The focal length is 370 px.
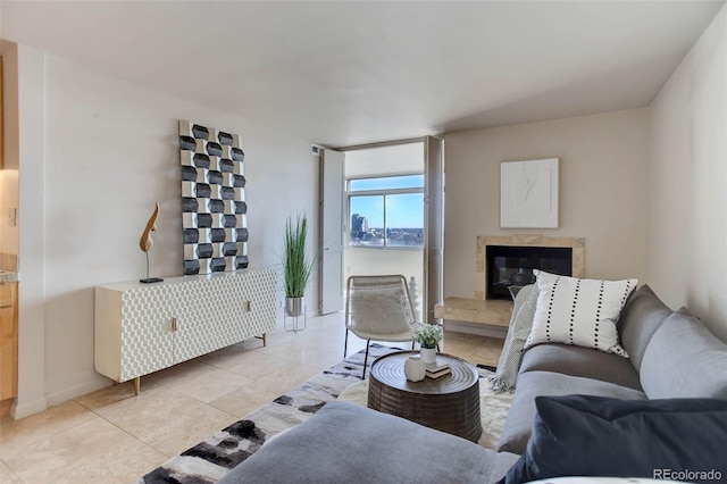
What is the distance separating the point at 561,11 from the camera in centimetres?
202

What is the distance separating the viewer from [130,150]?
3.06 meters

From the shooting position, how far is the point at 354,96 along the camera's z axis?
3287 millimetres

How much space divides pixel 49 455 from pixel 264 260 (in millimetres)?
2576

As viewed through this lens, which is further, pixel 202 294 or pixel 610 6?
pixel 202 294

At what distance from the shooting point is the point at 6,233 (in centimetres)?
253

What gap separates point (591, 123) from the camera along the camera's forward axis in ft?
12.5

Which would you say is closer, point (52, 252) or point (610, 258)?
point (52, 252)

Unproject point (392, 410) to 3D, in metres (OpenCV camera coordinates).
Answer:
(0.15, 0.86, 1.88)

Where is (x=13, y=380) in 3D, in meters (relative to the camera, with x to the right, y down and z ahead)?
(-2.29, 0.90, 2.42)

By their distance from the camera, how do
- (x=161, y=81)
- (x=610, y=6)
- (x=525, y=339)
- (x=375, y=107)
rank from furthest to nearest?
(x=375, y=107) > (x=161, y=81) > (x=525, y=339) > (x=610, y=6)

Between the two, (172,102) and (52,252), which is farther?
(172,102)

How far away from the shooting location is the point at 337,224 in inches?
215

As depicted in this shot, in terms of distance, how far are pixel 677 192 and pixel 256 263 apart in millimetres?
3908

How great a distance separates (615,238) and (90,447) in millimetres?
4565

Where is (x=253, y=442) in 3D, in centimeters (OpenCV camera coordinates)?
(-61, 112, 207)

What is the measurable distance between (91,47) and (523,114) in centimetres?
368

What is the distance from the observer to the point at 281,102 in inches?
138

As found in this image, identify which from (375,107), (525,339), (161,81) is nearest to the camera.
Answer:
(525,339)

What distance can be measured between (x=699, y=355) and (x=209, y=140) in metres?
3.81

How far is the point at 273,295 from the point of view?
3934 millimetres

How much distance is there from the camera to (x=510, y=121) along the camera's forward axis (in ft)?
13.2

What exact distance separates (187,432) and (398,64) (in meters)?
2.76
